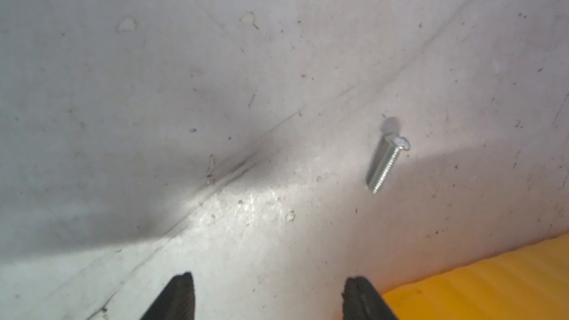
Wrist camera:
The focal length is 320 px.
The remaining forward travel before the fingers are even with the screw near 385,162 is 1.6 in.
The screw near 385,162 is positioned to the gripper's right.
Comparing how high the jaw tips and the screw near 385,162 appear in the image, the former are lower.
